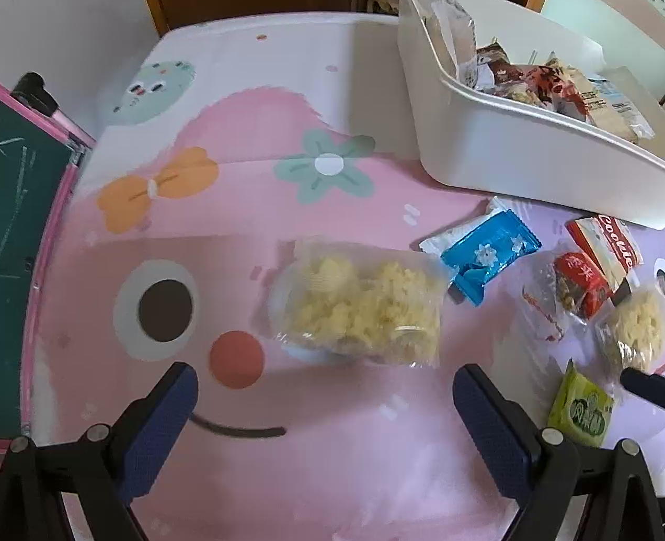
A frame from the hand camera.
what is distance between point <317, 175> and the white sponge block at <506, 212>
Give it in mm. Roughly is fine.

I don't see a white sponge block.

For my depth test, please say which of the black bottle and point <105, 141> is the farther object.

I can't tell, because I don't see any black bottle.

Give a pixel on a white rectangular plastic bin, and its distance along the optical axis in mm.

<505, 153>, 165 mm

